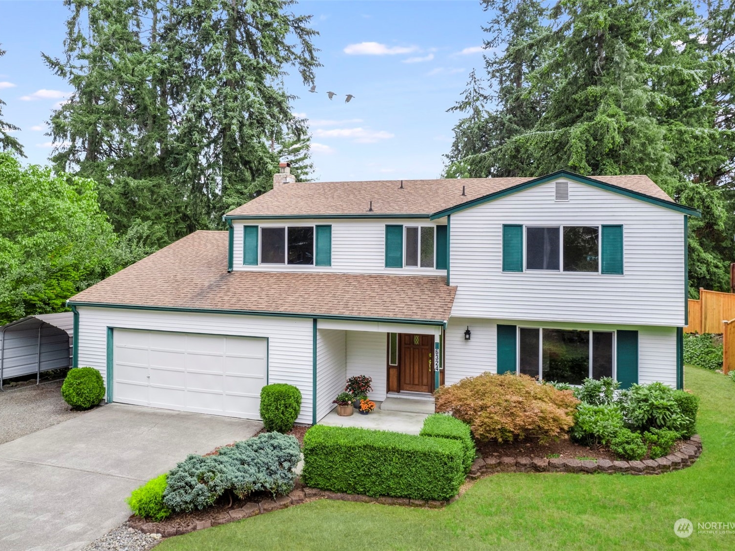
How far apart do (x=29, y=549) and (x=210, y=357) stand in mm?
5905

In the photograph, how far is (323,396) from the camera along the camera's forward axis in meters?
10.9

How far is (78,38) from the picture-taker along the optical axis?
24.3 m

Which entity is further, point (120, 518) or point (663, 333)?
point (663, 333)

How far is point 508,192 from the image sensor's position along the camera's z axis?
11.0 m

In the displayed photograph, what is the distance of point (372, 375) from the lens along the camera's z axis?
12.3 meters

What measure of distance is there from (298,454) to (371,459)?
1259mm

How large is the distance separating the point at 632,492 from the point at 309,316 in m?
6.97

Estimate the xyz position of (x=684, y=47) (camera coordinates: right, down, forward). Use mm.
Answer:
(18113, -13060, 25747)

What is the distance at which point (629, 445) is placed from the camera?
27.4 ft

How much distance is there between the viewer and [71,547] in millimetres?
5748

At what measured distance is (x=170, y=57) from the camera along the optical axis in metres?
24.3

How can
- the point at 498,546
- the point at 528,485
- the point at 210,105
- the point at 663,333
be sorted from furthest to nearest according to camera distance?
the point at 210,105, the point at 663,333, the point at 528,485, the point at 498,546

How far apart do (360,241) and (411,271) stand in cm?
171

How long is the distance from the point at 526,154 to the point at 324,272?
1569cm

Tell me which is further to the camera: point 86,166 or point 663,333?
point 86,166

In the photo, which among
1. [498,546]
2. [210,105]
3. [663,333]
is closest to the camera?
[498,546]

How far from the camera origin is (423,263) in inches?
484

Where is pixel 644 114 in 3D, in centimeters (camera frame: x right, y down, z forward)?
(1183, -690, 1920)

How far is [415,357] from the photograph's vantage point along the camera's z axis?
12502 mm

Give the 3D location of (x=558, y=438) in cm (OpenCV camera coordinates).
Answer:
(371, 316, 866)

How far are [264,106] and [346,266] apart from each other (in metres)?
15.0

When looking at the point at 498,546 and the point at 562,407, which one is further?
the point at 562,407
